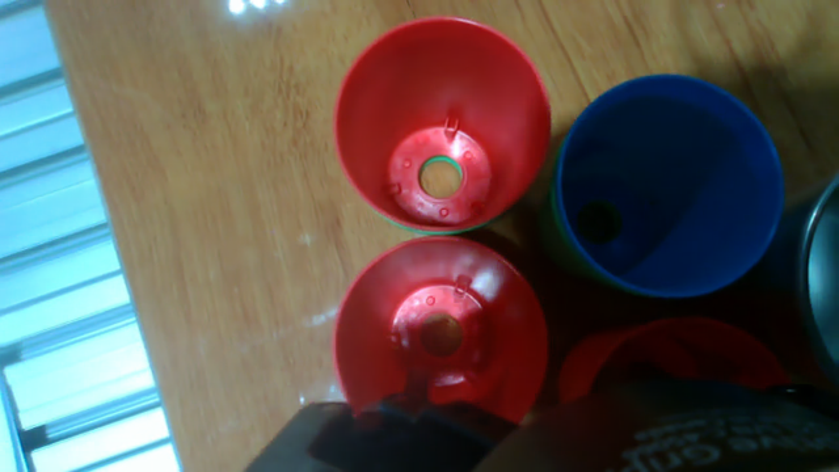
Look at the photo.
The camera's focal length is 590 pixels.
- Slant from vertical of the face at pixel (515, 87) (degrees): 6
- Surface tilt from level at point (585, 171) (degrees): 73
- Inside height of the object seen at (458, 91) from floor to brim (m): 0.094
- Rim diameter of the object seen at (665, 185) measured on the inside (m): 0.072
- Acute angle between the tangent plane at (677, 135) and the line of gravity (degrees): 6
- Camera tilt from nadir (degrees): 6
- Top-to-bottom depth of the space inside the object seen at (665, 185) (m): 0.101
